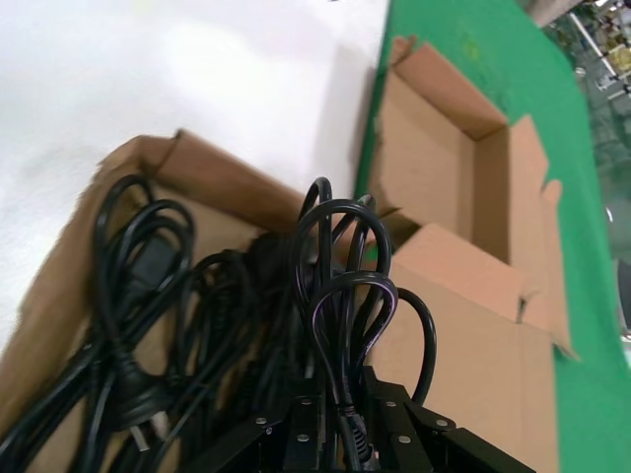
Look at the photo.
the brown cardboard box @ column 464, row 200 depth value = 19.9 inches.
